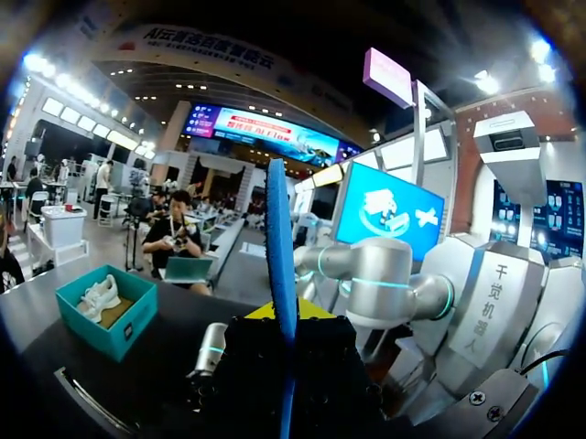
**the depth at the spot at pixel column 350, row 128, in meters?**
It's roughly 5.232 m from the lens.

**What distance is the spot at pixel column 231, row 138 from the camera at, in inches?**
The depth is 245.3 in.

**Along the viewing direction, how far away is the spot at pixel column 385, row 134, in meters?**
Around 4.304 m.

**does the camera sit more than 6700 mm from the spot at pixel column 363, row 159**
No

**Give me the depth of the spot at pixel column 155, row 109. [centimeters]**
525.9 cm.

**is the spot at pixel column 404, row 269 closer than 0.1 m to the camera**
No

